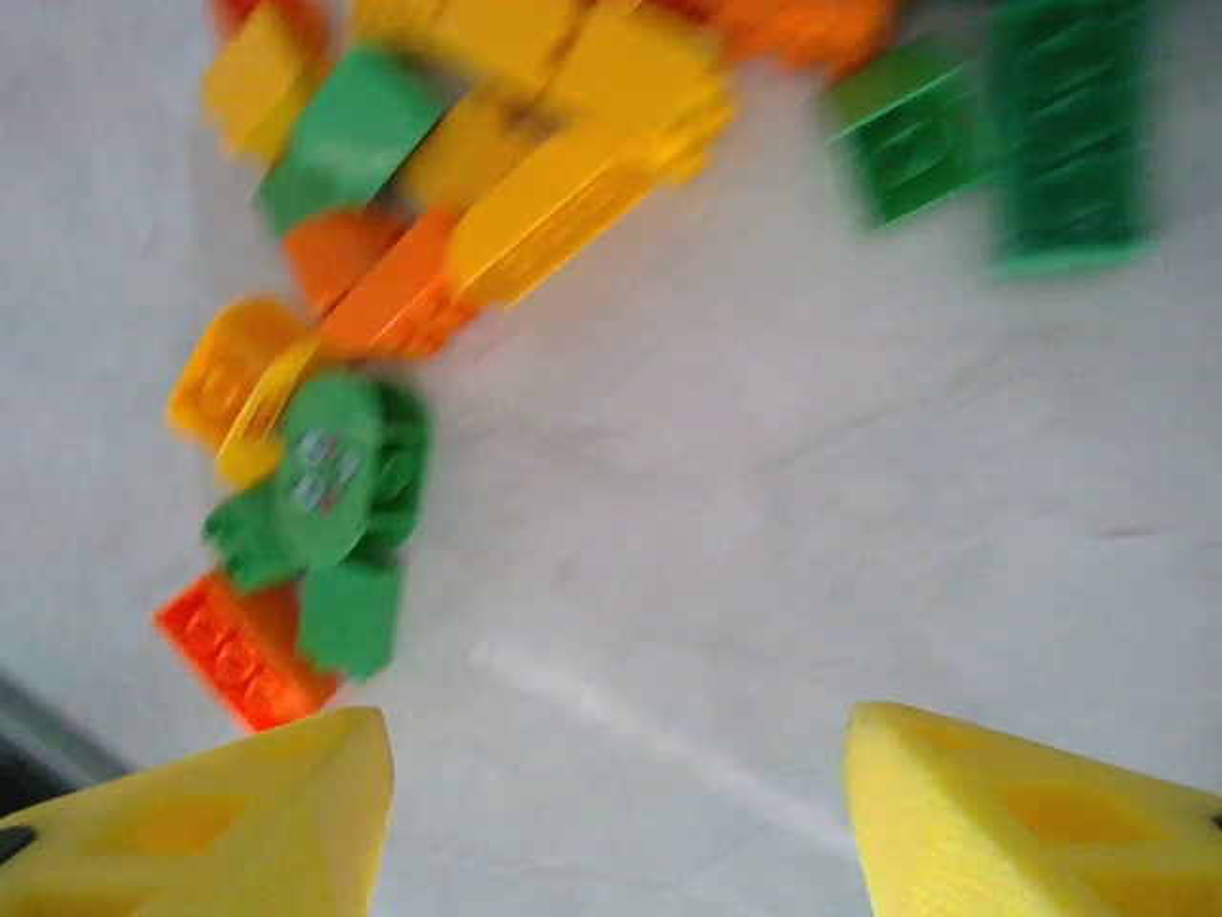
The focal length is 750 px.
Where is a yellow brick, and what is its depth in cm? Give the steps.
Location: (569, 190)
Opposite edges: (455, 285), (623, 145)
Size in the image = sqrt((623 - 455)^2 + (285 - 145)^2) = 219 px
True size: about 6.4 cm
Depth = focal length * true size / size in the image = 750 * 6.4 / 219 = 21.9 cm
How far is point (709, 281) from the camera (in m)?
0.23
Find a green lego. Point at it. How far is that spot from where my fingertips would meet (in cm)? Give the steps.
Where the fingertips would meet: pixel (614, 744), depth: about 9.3 cm
Green lego: pixel (902, 113), depth: about 18.7 cm
Forward = object depth - fingertip depth = 18.7 - 9.3 = 9.4 cm
Right of the fingertips: about 7.4 cm
Down from the fingertips: about -12.2 cm
Total distance = sqrt(forward^2 + right^2 + down^2) = sqrt(9.4^2 + 7.4^2 + (-12.2)^2) = 17.1 cm
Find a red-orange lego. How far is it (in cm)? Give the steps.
Location: (333, 249)
Opposite edges: (298, 281), (371, 208)
Size in the image = sqrt((371 - 298)^2 + (281 - 208)^2) = 103 px
True size: about 3.7 cm
Depth = focal length * true size / size in the image = 750 * 3.7 / 103 = 26.9 cm
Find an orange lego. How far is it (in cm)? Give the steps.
Location: (235, 639)
Opposite edges: (210, 685), (297, 610)
Size in the image = sqrt((297 - 210)^2 + (685 - 610)^2) = 115 px
True size: about 4.0 cm
Depth = focal length * true size / size in the image = 750 * 4.0 / 115 = 26.1 cm
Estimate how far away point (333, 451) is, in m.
0.24
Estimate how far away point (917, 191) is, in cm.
19.8
